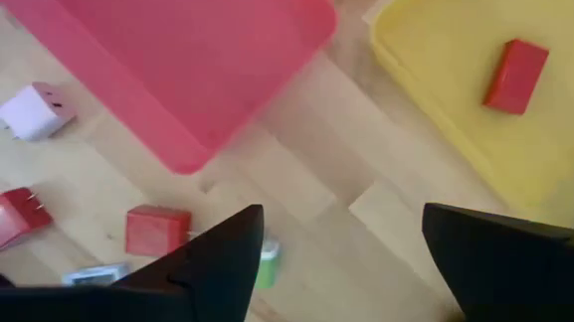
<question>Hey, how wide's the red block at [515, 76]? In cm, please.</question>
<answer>Best guess: 3.7 centimeters.</answer>
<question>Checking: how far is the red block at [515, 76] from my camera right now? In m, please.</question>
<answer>It's about 0.291 meters away.</answer>
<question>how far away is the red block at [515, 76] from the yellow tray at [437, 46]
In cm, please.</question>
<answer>7.5 centimeters</answer>
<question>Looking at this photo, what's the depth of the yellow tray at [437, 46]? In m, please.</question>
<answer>Roughly 0.306 meters.</answer>
